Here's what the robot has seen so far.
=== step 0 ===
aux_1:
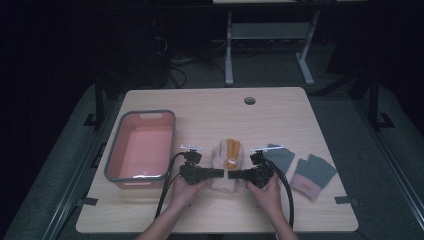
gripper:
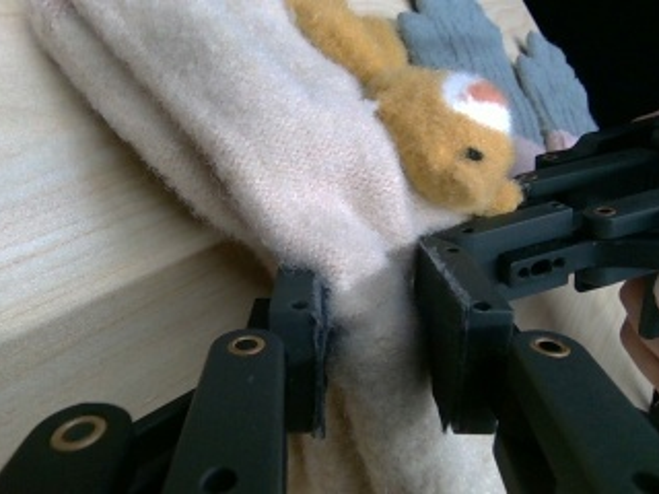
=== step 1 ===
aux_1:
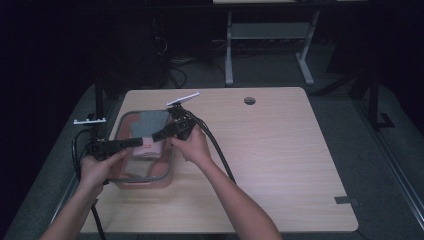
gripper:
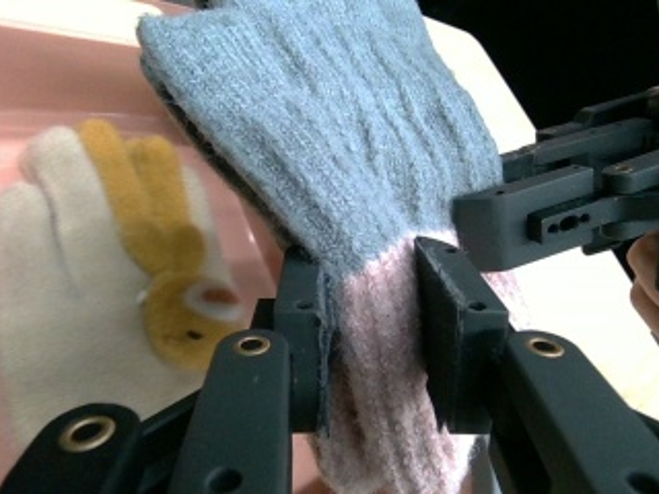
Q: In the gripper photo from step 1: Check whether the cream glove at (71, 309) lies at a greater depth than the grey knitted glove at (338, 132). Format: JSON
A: {"result": true}
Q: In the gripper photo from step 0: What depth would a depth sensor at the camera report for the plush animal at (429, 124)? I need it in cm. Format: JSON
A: {"result_cm": 9.2}
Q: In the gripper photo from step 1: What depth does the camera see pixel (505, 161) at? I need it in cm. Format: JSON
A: {"result_cm": 15.1}
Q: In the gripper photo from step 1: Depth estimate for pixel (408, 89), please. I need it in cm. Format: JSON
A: {"result_cm": 13.0}
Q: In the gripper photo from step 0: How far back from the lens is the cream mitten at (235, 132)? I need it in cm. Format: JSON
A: {"result_cm": 8.6}
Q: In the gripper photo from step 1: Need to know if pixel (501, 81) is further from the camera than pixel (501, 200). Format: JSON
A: {"result": true}
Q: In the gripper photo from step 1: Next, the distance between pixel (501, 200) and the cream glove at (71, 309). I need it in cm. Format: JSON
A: {"result_cm": 14.8}
